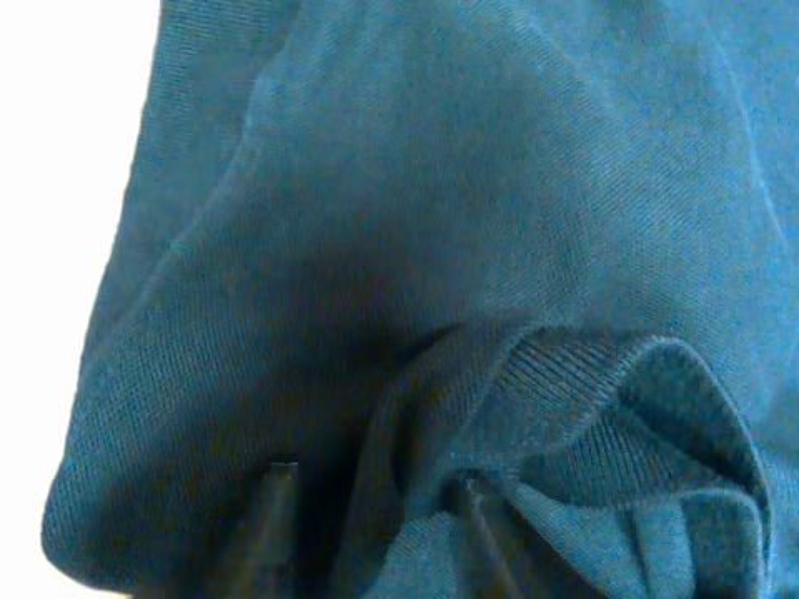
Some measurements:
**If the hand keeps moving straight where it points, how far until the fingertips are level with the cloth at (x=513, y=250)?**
Approximately 3.2 centimetres

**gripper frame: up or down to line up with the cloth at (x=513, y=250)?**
Up

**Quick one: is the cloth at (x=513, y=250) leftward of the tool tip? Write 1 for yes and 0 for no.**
0

